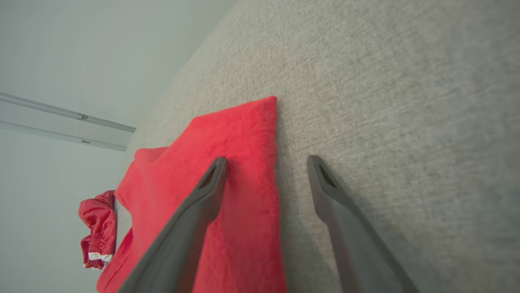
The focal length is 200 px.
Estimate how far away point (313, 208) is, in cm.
9.3
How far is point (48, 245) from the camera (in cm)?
75.1
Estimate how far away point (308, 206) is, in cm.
9.4
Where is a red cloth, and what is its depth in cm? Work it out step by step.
Pixel: (96, 213)
Edges: (96, 196), (100, 268)
Apparent span = √((100 − 96)² + (268 − 196)²) = 72 px
Actual span ≈ 15.7 cm
Depth = focal length × actual span / apparent span = 200 × 15.7 / 72 = 43.6 cm
